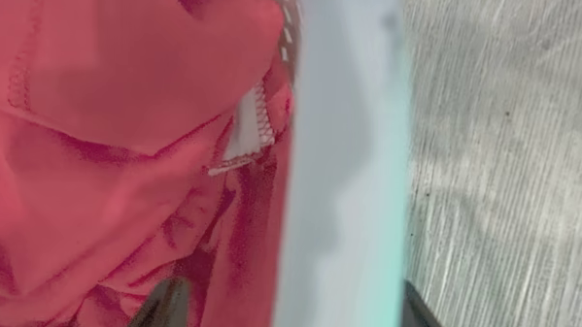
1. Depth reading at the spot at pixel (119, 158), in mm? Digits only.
133
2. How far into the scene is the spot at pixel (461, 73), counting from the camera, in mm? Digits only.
195
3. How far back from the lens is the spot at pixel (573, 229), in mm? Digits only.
192
